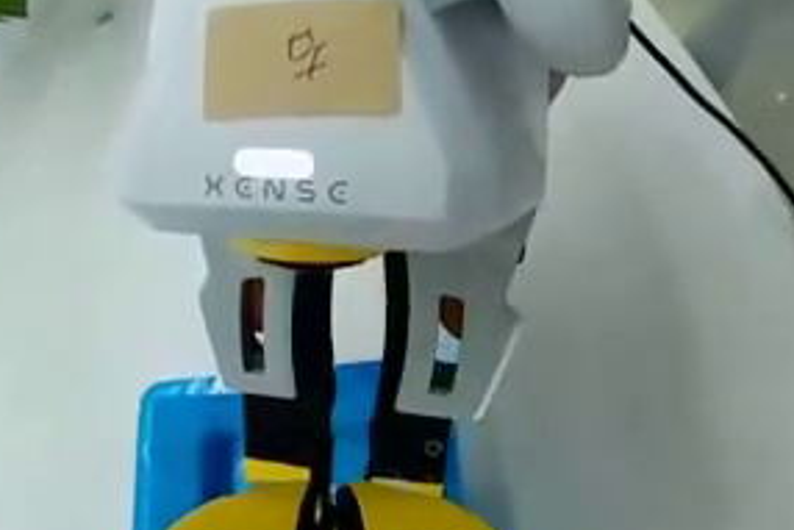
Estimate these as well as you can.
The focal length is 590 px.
Looking at the picture, is the blue container at (187, 450) down or up from the tan sticker? Just say which.
Down
To end up at the blue container at (187, 450), does the tan sticker have to move farther from the camera or closer to it?
Farther
Would the blue container at (187, 450) need to be nudged right or left to be horizontally centred in the image?
Right
